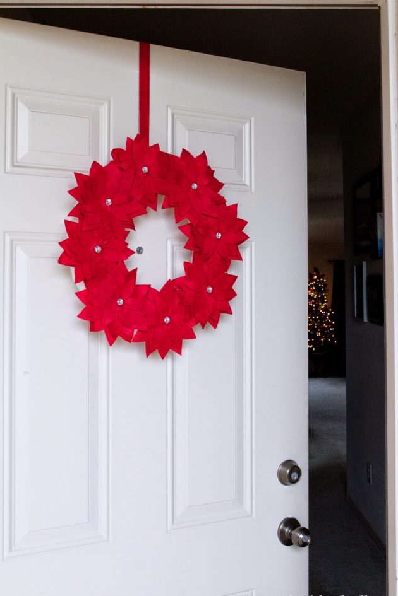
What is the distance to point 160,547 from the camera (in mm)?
1020

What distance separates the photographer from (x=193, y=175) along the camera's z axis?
39.7 inches

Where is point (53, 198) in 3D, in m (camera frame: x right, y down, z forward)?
(-0.28, -0.19, 0.95)

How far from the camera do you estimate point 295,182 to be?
3.77 feet

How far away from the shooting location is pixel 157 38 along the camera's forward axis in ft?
6.98

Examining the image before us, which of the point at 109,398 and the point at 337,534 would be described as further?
the point at 337,534

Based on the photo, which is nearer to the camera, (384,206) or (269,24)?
(384,206)

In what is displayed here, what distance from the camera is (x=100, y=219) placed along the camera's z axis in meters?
0.94

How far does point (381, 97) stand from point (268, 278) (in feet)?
1.44

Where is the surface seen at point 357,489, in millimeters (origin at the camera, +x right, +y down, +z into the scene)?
(1026, 1244, 3155)

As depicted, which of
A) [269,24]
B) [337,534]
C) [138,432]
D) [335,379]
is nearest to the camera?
[138,432]

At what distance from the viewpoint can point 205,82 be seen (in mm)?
1056

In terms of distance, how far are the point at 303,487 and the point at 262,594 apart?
0.81ft

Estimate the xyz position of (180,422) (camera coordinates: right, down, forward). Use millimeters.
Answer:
(-38, 265, 1042)

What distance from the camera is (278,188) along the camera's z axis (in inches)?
44.4

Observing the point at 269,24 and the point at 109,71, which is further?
the point at 269,24

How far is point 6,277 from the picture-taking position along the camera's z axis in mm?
924

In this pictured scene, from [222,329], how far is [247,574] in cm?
55

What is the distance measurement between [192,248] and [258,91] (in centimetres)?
41

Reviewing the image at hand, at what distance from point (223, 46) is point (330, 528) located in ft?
9.08

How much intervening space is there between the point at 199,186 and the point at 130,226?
0.17 metres

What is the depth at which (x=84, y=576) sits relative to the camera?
0.97m

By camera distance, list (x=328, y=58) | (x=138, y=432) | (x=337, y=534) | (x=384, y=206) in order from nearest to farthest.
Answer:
(x=384, y=206)
(x=138, y=432)
(x=328, y=58)
(x=337, y=534)
